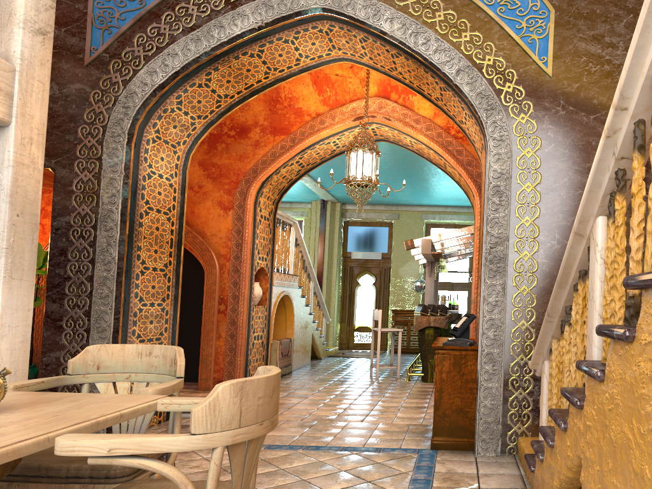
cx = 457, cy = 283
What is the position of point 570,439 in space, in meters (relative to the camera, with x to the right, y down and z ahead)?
(0.63, 0.84, 2.92)

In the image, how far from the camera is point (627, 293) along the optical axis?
224cm

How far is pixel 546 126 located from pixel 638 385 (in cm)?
407

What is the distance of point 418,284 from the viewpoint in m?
13.2

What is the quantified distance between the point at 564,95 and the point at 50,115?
519 cm

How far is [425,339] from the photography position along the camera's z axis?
394 inches

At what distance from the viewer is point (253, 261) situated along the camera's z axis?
8.78 meters

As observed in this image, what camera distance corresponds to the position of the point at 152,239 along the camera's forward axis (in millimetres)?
5899

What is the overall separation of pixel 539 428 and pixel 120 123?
5005 mm

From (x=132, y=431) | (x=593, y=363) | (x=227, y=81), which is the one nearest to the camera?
(x=593, y=363)

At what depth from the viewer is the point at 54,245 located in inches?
214

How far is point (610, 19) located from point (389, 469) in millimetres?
4829

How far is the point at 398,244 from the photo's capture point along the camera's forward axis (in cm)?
1644

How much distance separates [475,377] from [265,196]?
18.3 feet

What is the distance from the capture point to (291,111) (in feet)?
28.4

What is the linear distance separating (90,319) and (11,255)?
2316mm

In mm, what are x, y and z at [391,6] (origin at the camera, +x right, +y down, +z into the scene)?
(-714, -2818, 5510)

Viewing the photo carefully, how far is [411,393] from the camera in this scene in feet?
28.7

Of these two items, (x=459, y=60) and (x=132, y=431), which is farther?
(x=459, y=60)

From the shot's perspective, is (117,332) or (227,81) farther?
(227,81)

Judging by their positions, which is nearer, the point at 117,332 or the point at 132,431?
the point at 132,431

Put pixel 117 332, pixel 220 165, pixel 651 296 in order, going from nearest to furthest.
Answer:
pixel 651 296
pixel 117 332
pixel 220 165

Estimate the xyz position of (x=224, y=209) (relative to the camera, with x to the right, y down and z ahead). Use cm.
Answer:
(-373, -118, 866)
